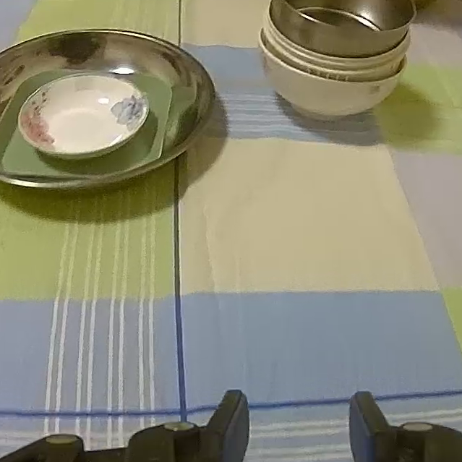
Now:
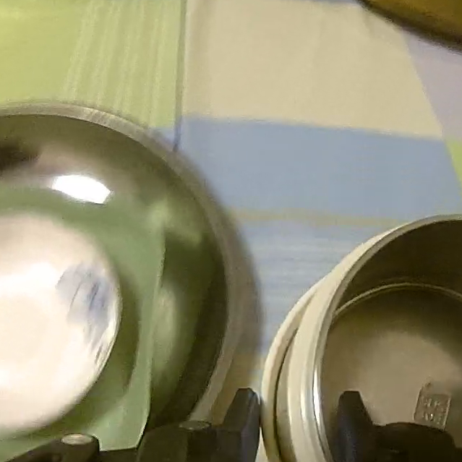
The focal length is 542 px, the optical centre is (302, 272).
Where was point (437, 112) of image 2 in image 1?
hidden
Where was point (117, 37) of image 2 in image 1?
[139, 10]
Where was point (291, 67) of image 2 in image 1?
[248, 24]
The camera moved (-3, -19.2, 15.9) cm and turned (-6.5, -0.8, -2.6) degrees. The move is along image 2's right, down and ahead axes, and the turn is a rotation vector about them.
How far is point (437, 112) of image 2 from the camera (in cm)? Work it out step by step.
Match in image 1: hidden, so can't triangulate
Depth by eye ≈ 35.5 cm
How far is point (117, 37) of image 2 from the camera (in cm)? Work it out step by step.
Match in image 1: (139, 10)
Lens distortion: too large to triangulate
Depth by eye ≈ 33.8 cm
